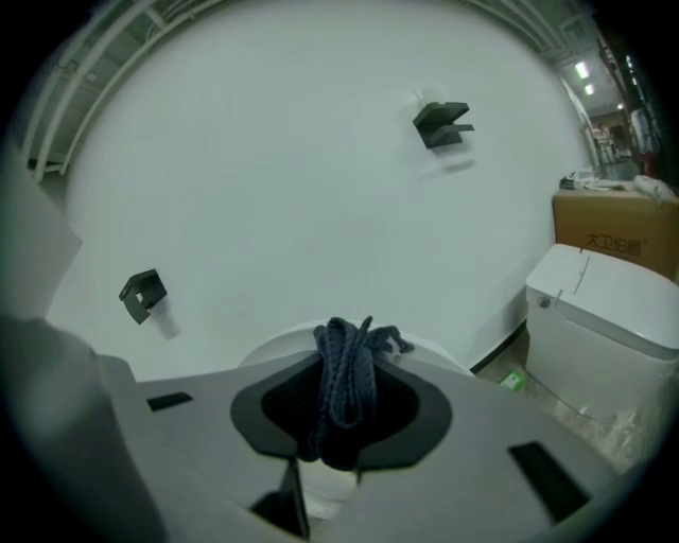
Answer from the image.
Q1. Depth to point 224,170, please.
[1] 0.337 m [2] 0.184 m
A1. 1

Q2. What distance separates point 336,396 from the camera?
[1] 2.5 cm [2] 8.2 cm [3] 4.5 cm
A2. 2

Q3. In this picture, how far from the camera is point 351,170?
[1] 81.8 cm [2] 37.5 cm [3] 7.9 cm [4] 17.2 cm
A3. 2

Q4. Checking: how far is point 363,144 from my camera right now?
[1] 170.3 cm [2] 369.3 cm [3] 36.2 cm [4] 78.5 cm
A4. 3

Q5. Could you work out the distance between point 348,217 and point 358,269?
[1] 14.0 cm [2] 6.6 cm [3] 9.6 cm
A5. 1

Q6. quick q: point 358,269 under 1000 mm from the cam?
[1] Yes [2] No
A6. 1

